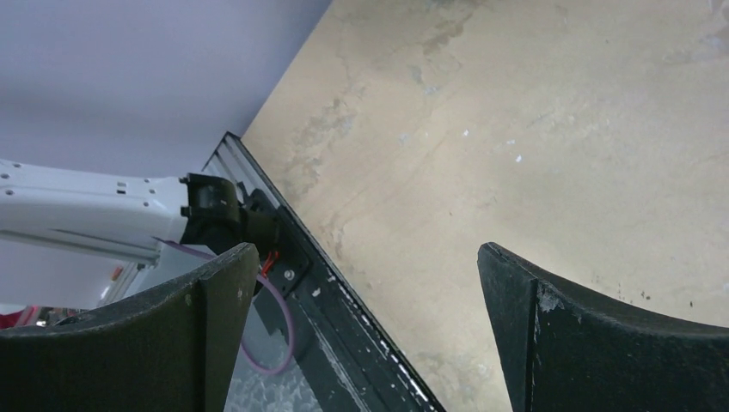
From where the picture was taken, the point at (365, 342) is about 0.416 m away.
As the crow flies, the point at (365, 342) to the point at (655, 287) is 0.276 m.
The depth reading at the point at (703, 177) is 0.281 m.
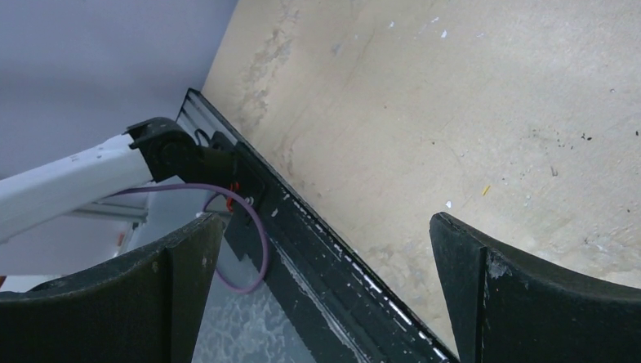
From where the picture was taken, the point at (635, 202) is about 0.214 m away.
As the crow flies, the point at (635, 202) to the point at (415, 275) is 0.167 m.
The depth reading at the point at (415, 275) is 0.314 m.
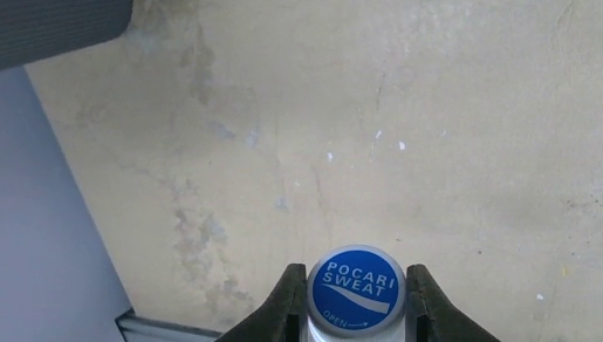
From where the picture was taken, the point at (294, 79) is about 0.441 m away.
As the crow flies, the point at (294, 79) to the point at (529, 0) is 0.198 m.
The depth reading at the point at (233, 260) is 0.580 m.
